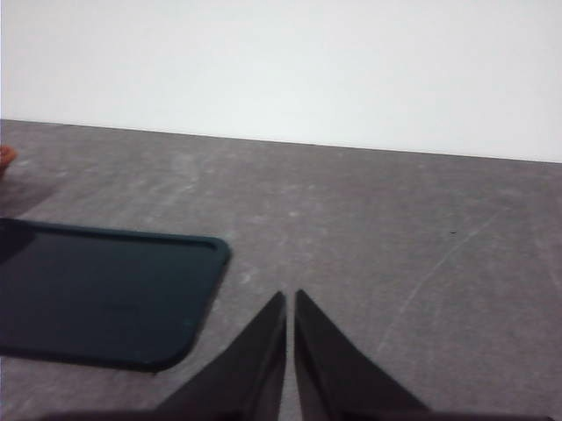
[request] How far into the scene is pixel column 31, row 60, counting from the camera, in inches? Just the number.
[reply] 27.9
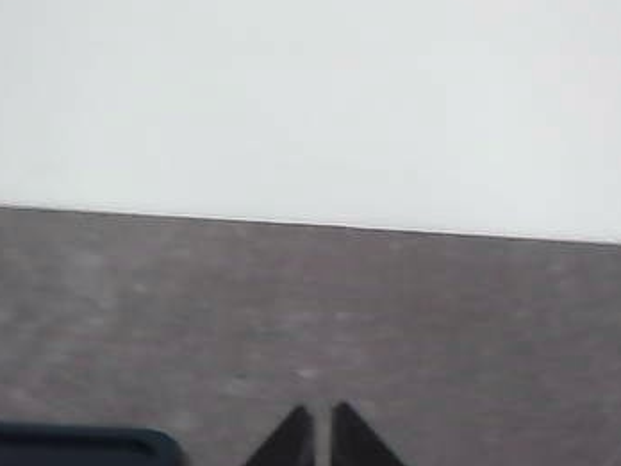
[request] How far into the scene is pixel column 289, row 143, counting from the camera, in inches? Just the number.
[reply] 28.5
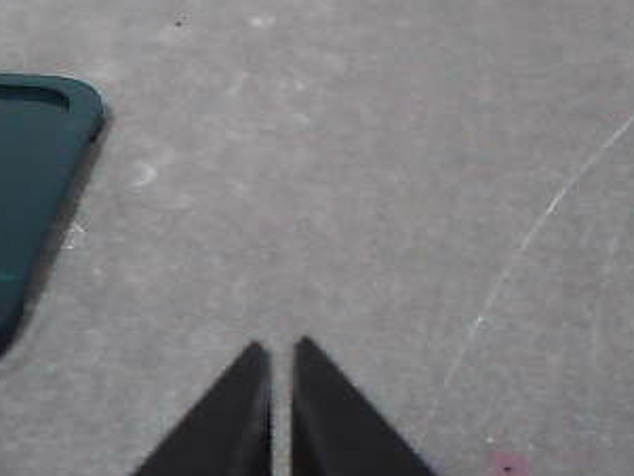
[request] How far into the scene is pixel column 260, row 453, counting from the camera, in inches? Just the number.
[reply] 4.0
